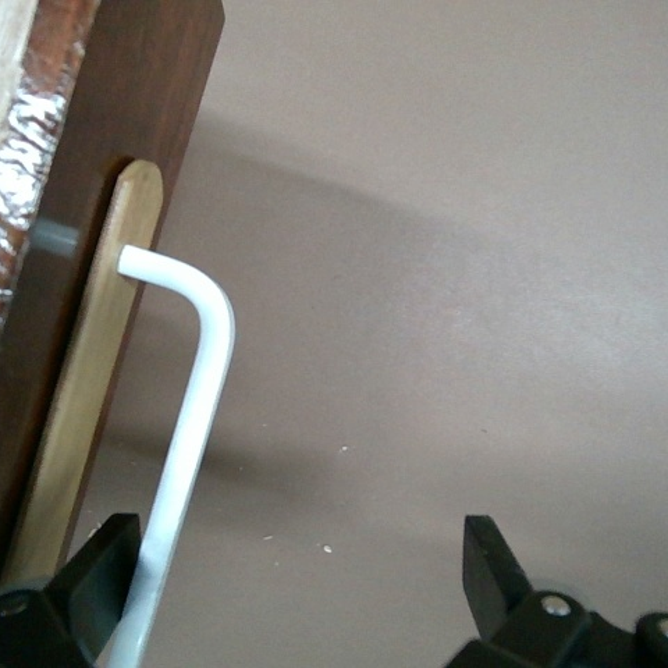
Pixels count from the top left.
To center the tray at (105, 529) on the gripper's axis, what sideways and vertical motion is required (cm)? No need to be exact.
Tray not found
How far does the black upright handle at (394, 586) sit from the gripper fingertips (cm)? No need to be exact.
Not found
